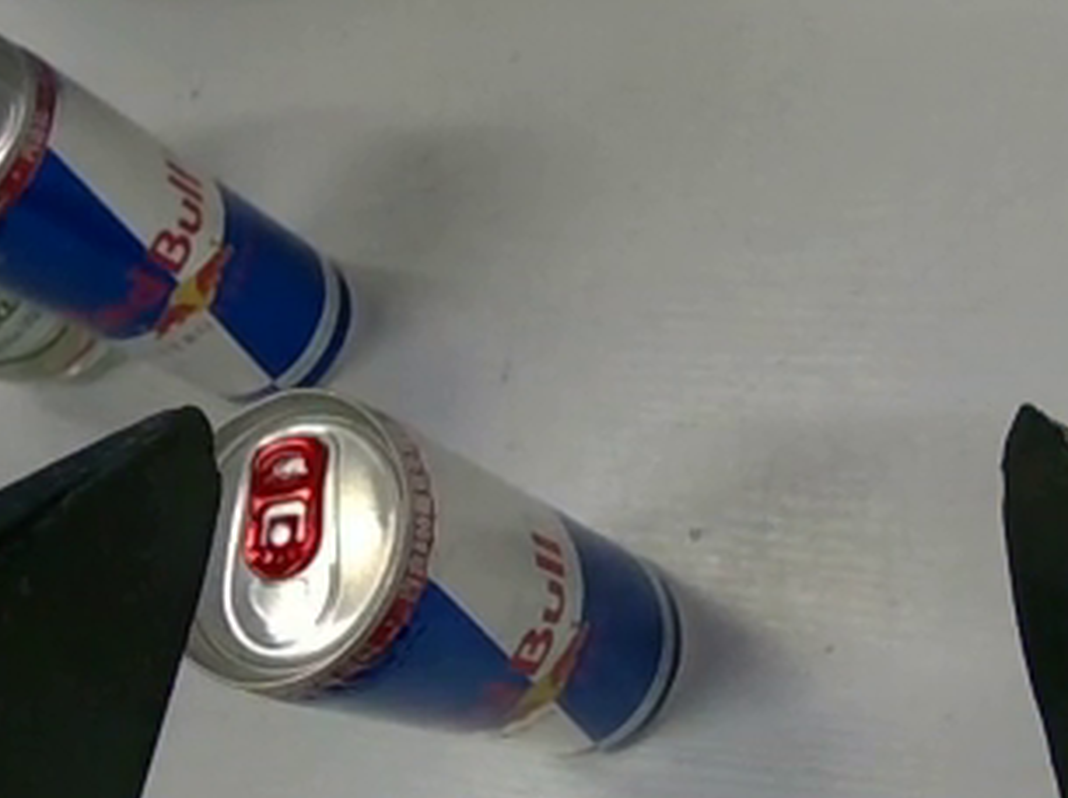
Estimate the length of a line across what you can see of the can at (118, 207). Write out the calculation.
Real span: about 4.6 cm
Opposite edges: (66, 312), (153, 140)
Span in pixels = sqrt((153 - 66)^2 + (312 - 140)^2) = 193 px
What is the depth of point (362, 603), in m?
0.221
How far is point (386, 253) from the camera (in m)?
0.415
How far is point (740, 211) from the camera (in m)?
0.376
